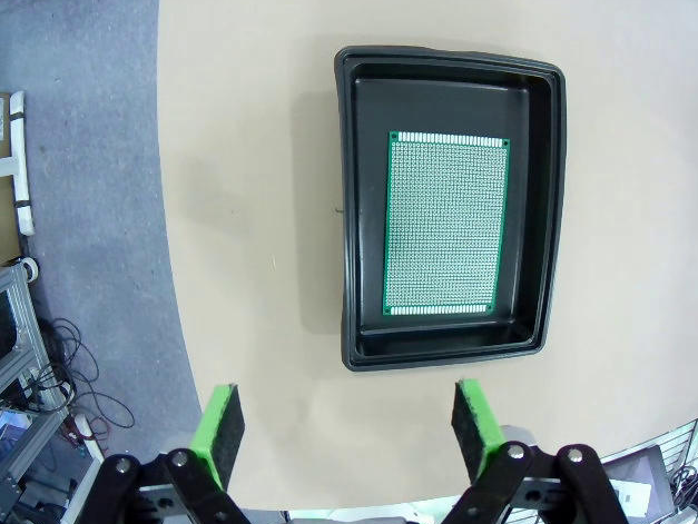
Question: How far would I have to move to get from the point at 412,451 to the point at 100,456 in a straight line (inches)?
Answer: 65.0 inches

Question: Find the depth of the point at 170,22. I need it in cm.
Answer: 20.1 centimeters

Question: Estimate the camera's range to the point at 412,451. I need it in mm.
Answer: 310 millimeters

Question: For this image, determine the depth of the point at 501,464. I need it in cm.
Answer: 9.1 centimeters

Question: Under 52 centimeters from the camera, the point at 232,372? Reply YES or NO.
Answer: YES

